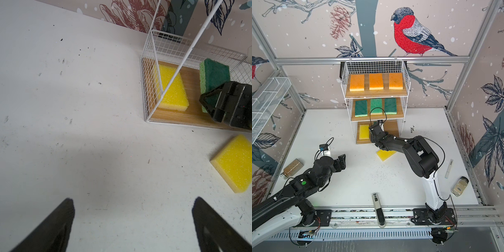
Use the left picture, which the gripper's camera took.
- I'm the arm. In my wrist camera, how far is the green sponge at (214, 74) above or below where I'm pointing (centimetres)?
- Up 4 cm
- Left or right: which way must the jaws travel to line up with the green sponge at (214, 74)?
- Right
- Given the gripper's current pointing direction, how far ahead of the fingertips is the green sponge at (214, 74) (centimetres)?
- ~26 cm
